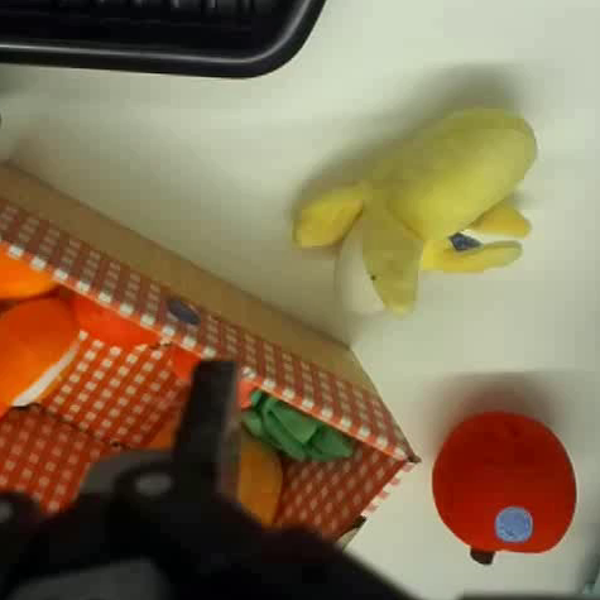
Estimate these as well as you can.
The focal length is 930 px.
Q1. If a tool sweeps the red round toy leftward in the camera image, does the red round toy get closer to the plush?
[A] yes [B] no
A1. A

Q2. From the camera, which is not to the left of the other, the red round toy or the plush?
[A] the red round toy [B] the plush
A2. A

